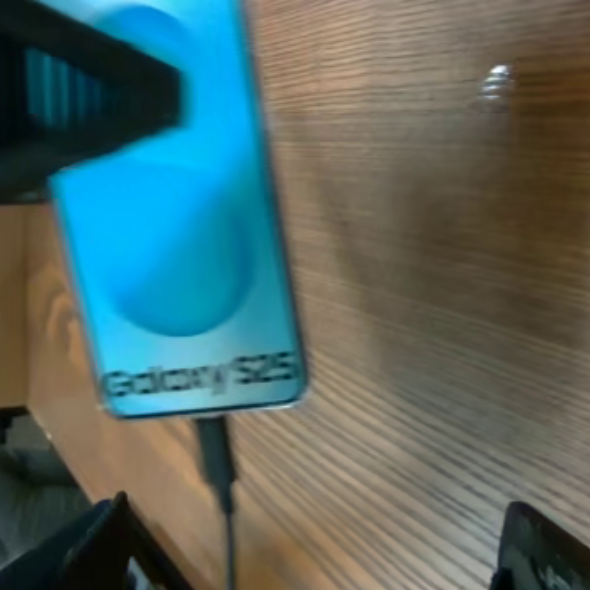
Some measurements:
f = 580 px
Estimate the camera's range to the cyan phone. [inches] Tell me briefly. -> Somewhere near 7 in.
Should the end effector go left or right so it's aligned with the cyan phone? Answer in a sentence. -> Pretty sure it's left.
